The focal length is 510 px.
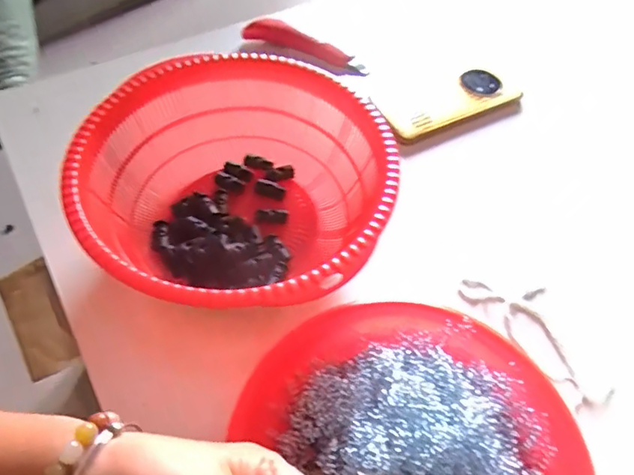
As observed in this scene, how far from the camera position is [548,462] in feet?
1.109

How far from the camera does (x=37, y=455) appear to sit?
230 millimetres

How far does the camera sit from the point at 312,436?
1.083ft

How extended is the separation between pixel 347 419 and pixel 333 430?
0.011 m

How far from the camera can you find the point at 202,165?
0.466 metres

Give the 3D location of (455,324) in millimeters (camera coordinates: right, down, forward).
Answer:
(101, 63, 375)

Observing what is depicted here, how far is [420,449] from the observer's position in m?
0.297

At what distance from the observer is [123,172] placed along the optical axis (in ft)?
1.383

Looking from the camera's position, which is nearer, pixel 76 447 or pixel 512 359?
pixel 76 447

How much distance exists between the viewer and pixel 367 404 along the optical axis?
13.12 inches

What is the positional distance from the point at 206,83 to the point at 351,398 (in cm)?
28.6

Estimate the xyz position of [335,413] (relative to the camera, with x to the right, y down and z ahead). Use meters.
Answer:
(0.012, 0.116, 0.337)

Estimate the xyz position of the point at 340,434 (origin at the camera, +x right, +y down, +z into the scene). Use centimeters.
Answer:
(1.5, 12.5, 32.6)

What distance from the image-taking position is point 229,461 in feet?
0.807

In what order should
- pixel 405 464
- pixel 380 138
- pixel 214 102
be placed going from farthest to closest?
pixel 214 102
pixel 380 138
pixel 405 464

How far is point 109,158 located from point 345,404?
25.6 cm

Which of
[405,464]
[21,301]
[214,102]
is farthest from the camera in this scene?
[21,301]

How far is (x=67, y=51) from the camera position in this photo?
1.317m

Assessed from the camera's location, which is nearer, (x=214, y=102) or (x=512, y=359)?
(x=512, y=359)

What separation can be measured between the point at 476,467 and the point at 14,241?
981 mm

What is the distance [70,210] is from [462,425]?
28.2cm

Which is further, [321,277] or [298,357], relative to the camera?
[298,357]

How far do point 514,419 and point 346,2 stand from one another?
71.9cm
